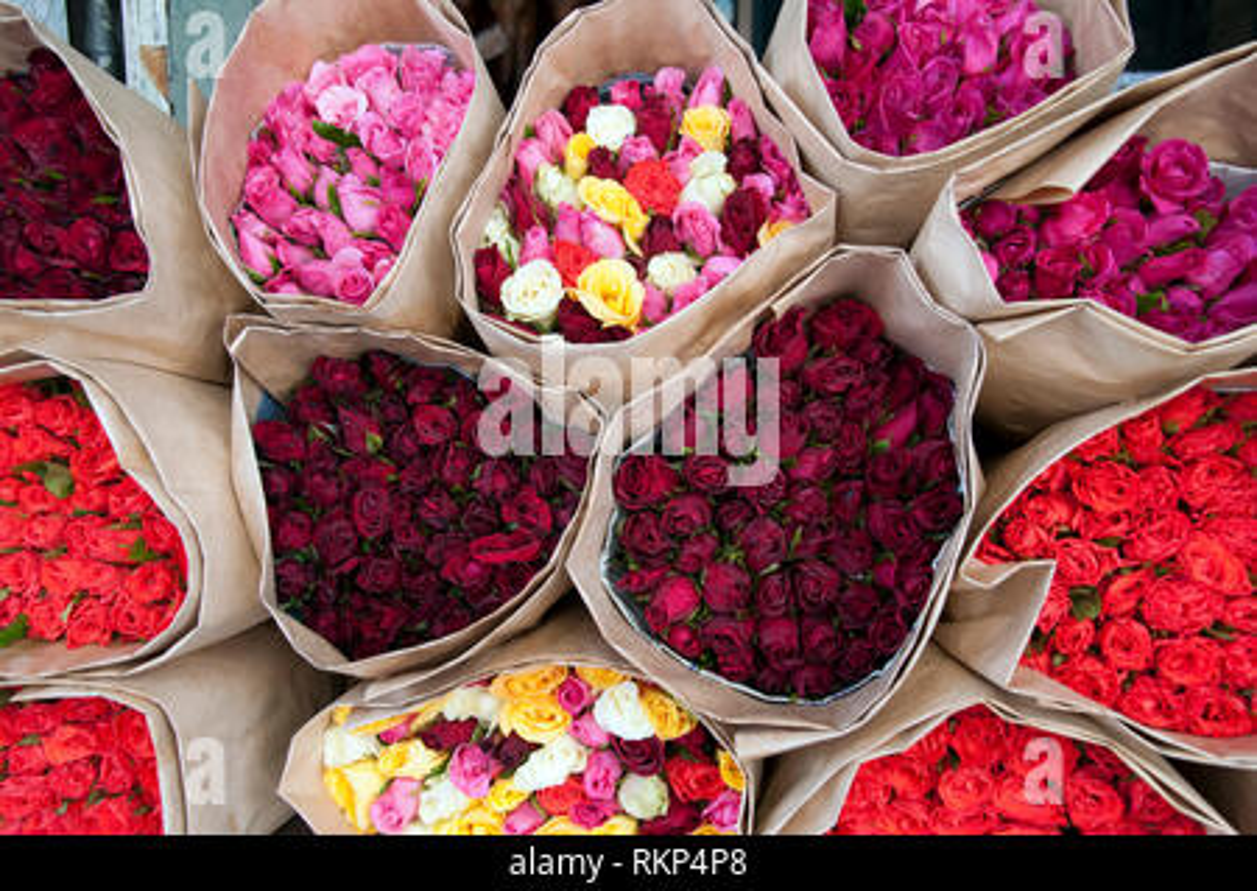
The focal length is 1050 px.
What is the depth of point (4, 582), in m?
0.825
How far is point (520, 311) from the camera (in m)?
0.787
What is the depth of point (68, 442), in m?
0.843
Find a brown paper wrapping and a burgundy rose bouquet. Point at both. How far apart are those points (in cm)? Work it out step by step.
Brown paper wrapping: pixel (646, 411), depth ≈ 75.8 cm
Burgundy rose bouquet: pixel (803, 523), depth ≈ 76.2 cm
Difference in the image plane ≈ 13.9 cm
Depth difference = 76.2 - 75.8 = 0.4 cm
Straight-line distance = sqrt(difference in the image plane^2 + depth difference^2) = sqrt(13.9^2 + 0.4^2) = 13.9 cm
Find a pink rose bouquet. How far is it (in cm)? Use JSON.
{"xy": [347, 168], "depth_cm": 85.9}
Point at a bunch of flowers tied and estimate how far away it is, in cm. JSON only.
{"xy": [537, 761], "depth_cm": 79.7}
